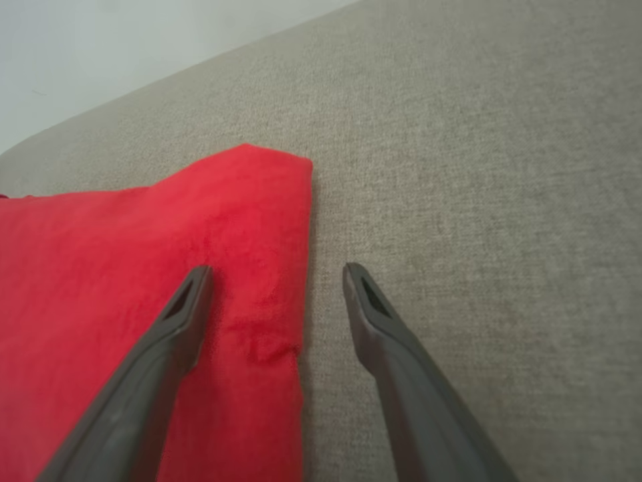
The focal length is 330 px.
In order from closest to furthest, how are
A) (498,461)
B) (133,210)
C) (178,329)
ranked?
1. (498,461)
2. (178,329)
3. (133,210)

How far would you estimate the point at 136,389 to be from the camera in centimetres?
6.2

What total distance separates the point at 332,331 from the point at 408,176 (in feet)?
0.223

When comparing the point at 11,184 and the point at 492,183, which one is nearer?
the point at 492,183

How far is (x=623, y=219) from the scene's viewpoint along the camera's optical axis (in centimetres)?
10.1

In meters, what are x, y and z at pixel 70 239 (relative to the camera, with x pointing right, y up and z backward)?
(-0.107, 0.000, -0.130)

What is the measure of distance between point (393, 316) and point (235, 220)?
0.062m

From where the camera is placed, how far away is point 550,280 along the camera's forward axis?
98 millimetres

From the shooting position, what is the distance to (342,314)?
4.38 inches

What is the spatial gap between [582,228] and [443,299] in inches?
1.81

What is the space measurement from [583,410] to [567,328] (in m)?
0.020

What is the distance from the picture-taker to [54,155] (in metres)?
0.286

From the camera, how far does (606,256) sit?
0.097 metres

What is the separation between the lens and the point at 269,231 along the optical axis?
11.3 centimetres

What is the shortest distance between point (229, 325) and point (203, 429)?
2.9 cm

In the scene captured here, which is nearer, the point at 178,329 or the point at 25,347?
the point at 178,329

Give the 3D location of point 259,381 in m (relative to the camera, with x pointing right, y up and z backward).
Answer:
(-0.017, -0.040, -0.092)

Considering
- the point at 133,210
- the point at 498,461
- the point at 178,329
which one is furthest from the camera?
the point at 133,210

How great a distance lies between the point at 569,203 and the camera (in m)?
0.108

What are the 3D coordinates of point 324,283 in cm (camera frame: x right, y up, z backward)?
(0.1, -1.5, -11.9)

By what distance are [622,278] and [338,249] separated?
0.081 metres

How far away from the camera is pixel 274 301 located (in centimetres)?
10.1

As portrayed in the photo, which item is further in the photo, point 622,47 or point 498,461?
point 622,47
